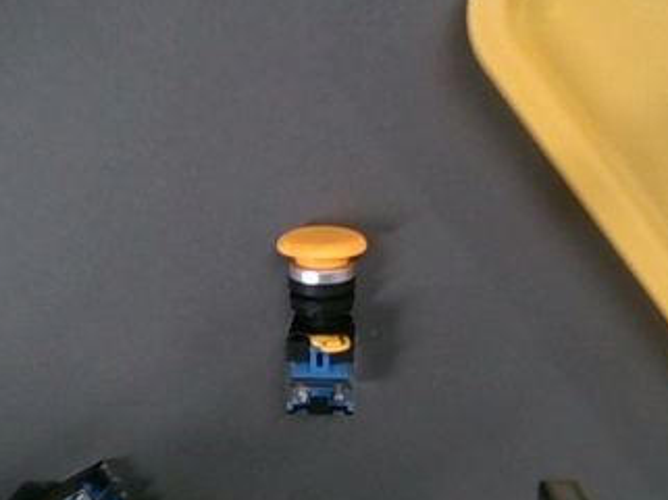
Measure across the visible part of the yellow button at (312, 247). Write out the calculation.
Actual size ≈ 3.7 cm
Edges: (277, 247), (365, 247)
Size in the image = 365 - 277 = 88 px
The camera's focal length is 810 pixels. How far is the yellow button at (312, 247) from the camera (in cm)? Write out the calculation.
Distance = focal length × actual size / size in the image = 810 × 3.7 / 88 = 34.1 cm
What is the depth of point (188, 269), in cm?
37.5
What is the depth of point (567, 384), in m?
0.38
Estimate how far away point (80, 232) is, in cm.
37.3
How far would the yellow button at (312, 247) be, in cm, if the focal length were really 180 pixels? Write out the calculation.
Distance = focal length × actual size / size in the image = 180 × 3.7 / 88 = 7.6 cm
